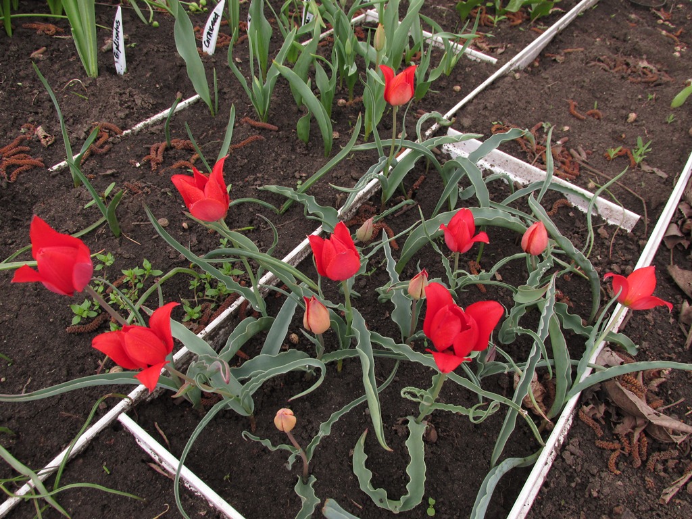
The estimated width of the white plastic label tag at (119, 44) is 19 mm.
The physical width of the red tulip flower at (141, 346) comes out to 69 mm.
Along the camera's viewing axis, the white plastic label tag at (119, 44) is 945 mm out.
